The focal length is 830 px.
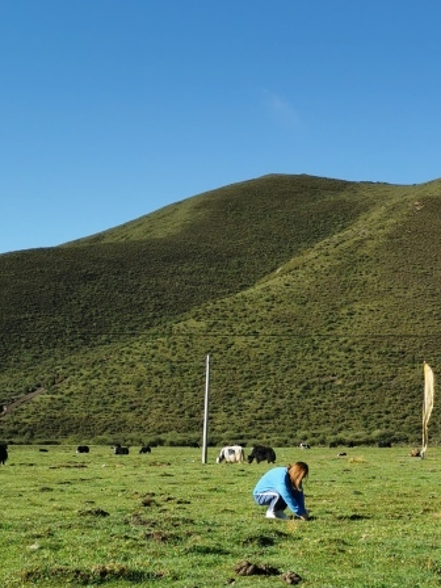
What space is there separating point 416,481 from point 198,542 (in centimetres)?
1407

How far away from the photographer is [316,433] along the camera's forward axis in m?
57.8

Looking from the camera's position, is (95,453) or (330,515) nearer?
(330,515)

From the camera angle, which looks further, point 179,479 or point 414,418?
point 414,418

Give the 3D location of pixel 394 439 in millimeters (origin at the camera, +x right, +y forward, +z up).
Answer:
(11915, 55363, -10006)

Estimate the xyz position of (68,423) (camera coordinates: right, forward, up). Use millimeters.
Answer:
(-12085, 66987, -10569)

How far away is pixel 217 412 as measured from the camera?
212 ft

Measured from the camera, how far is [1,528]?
17060 millimetres

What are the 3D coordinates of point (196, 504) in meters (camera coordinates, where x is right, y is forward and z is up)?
(-0.63, 21.23, -5.52)

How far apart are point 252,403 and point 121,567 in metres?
54.3

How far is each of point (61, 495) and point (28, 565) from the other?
1109 cm

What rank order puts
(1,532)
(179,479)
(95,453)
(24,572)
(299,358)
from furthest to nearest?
1. (299,358)
2. (95,453)
3. (179,479)
4. (1,532)
5. (24,572)

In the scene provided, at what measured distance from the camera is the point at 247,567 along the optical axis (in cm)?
1211

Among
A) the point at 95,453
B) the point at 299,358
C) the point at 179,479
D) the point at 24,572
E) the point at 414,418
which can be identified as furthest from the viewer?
the point at 299,358

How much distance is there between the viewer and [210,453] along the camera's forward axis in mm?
46695

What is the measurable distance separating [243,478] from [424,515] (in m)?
11.7

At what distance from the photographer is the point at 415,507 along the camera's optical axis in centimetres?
1975

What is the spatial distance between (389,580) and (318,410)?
2090 inches

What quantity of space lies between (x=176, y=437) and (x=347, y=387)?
1640 centimetres

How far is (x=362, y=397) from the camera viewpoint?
217 ft

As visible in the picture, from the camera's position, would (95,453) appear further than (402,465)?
Yes

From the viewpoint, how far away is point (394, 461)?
122 feet

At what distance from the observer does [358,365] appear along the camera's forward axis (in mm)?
72117
